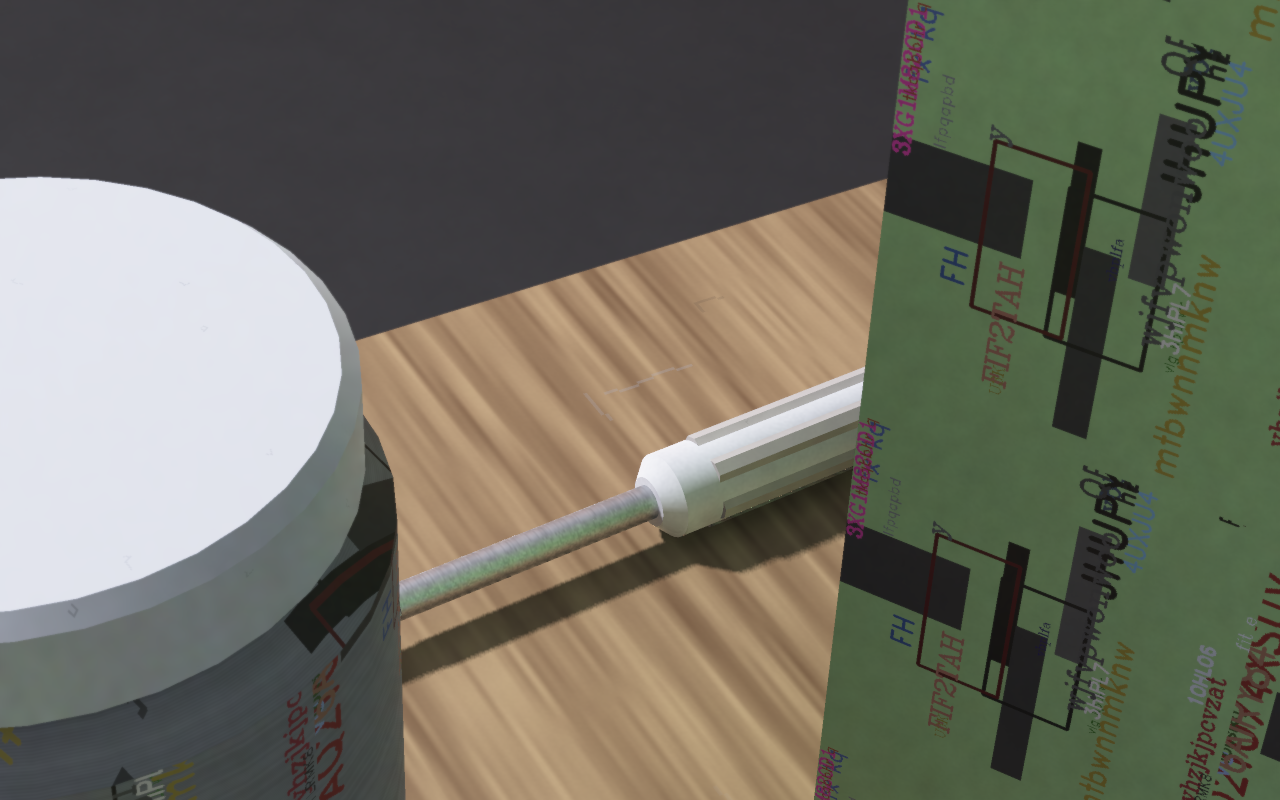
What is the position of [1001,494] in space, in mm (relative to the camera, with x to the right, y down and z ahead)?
(42, 11, 305)

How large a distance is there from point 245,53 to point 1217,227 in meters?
1.636

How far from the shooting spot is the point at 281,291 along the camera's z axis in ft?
0.904

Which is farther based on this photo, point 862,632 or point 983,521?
point 862,632

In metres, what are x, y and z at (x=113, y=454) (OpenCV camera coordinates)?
(-0.051, 0.005, 0.255)

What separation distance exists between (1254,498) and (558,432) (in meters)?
0.194

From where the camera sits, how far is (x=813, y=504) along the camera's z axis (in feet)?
1.478

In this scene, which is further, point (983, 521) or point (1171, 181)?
point (983, 521)

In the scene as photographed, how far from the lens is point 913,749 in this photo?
337 mm

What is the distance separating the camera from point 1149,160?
0.885ft

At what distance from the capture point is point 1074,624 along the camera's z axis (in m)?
0.311

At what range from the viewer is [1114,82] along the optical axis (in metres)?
0.267

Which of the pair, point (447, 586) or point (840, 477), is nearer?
point (447, 586)

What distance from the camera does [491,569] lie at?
0.421 meters

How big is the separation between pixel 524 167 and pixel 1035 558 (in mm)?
1466

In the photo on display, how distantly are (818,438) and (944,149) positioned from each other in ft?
0.540

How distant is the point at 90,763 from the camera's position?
24.8 centimetres

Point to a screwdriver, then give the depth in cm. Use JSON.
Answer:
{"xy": [679, 488], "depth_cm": 43.2}
